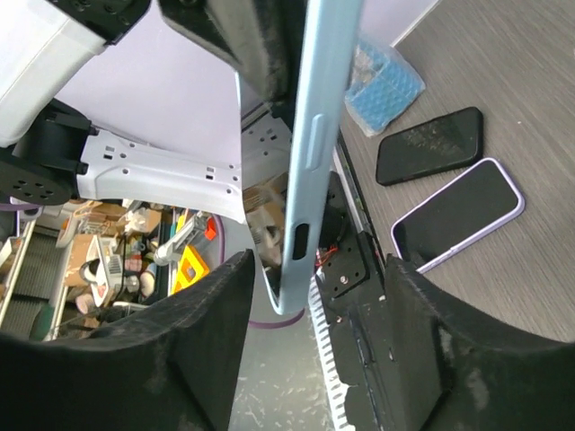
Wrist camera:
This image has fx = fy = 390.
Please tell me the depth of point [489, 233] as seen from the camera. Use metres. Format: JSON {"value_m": 0.389}
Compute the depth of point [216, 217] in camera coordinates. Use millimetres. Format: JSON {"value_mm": 899}
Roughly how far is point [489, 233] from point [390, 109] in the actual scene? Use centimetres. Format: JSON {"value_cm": 23.6}
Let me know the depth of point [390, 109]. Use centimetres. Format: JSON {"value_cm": 53.9}
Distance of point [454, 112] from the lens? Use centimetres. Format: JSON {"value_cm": 46.1}
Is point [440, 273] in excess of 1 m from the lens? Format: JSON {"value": false}
